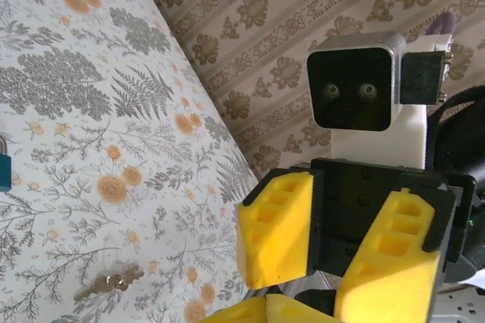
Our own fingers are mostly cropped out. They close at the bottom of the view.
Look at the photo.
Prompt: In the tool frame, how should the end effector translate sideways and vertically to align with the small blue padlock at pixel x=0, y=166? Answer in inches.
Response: It's 9.9 inches left and 1.4 inches down in the gripper's frame.

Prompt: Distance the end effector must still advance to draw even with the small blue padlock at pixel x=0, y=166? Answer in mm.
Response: About 214 millimeters, forward only.

